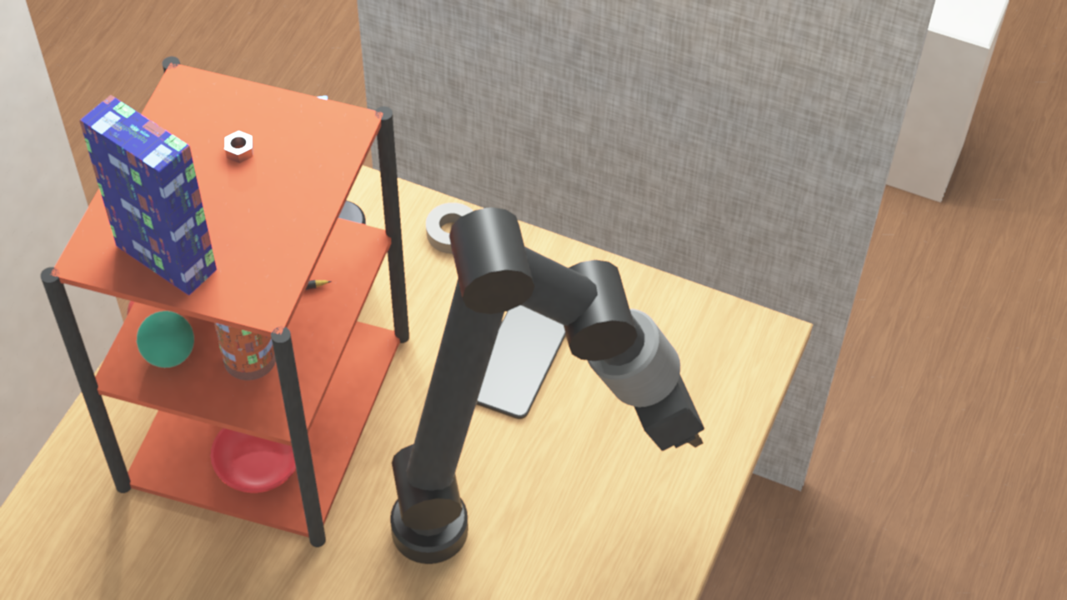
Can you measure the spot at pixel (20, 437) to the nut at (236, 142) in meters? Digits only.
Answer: 1.12
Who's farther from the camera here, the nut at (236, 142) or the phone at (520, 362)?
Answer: phone
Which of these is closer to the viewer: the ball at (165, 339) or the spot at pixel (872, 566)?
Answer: ball at (165, 339)
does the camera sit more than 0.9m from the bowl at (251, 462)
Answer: yep
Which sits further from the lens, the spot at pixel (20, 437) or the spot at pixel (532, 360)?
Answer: spot at pixel (20, 437)
